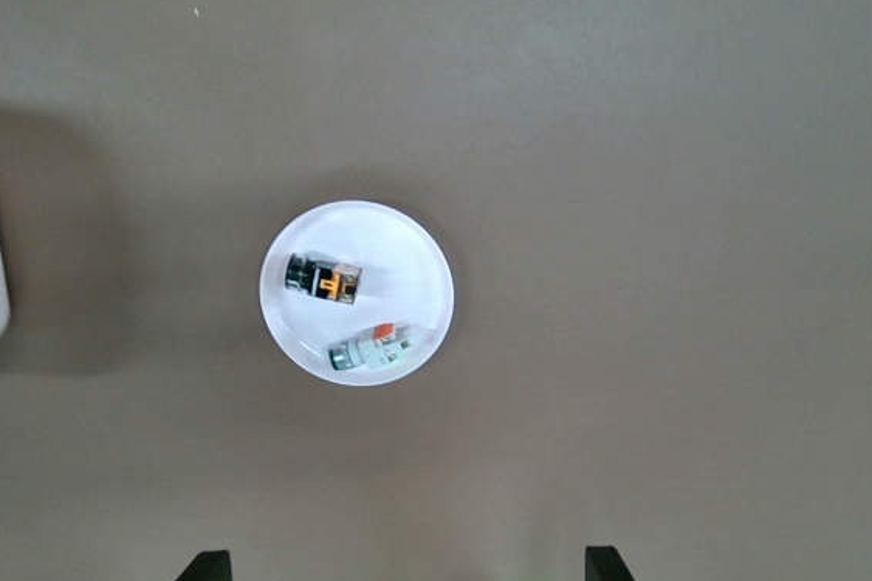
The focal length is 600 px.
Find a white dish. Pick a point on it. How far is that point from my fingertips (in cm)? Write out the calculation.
Where the fingertips would meet: pixel (408, 560), depth ≈ 16.4 cm
White dish: pixel (405, 284), depth ≈ 58.1 cm
Forward = object depth − fingertip depth = 58.1 − 16.4 = 41.7 cm
Right of the fingertips ≈ -3.1 cm
Down from the fingertips ≈ -11.5 cm
Distance = √(forward² + right² + down²) = √(41.7² + (-3.1)² + (-11.5)²) = 43.4 cm
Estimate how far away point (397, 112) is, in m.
0.532
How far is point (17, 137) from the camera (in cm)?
53.2
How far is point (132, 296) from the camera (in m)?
0.587
